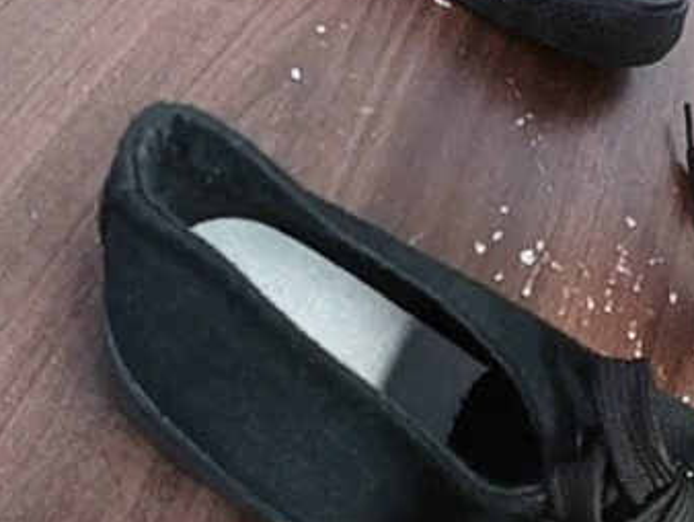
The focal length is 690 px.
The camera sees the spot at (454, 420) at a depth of 6 in.
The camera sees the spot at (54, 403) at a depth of 6 in.
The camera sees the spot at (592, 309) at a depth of 8 in.
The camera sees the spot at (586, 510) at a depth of 4 in.
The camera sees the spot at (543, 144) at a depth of 9 in.
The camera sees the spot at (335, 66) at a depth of 9 in.
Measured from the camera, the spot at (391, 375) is 6 in away.
